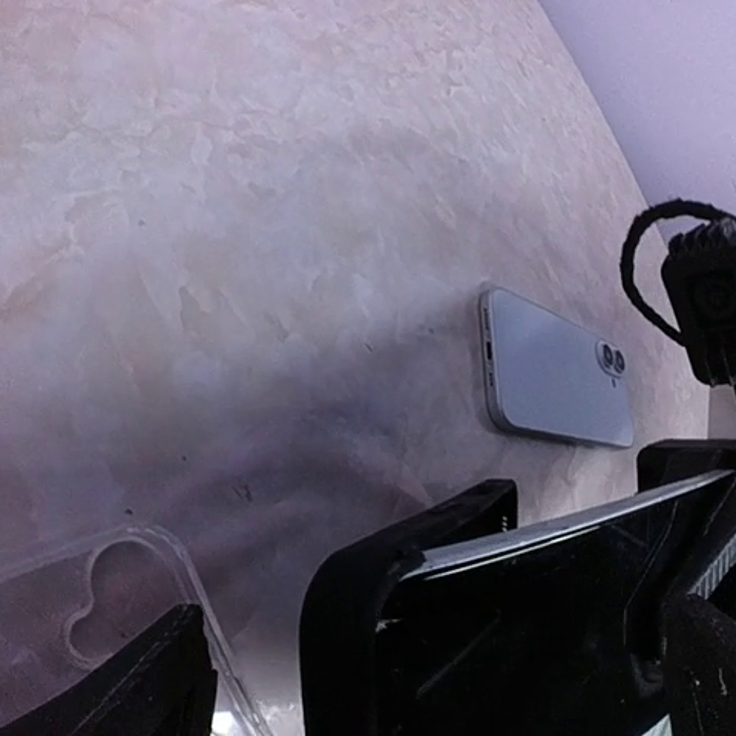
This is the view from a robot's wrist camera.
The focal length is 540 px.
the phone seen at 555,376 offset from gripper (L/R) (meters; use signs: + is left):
-0.07
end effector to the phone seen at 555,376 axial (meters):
0.19
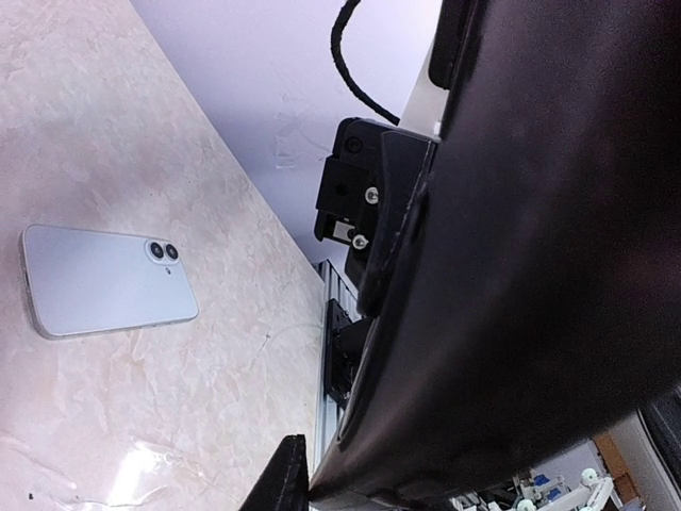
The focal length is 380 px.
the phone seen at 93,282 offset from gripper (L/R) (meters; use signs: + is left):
0.16
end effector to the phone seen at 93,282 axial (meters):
0.11
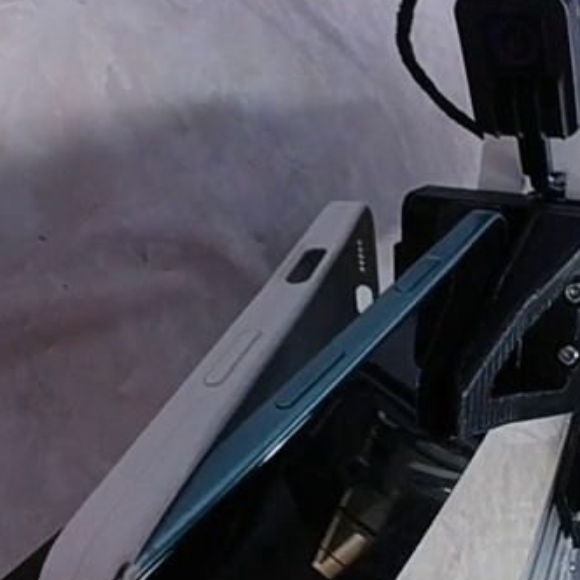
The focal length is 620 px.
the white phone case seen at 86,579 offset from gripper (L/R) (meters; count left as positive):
0.03
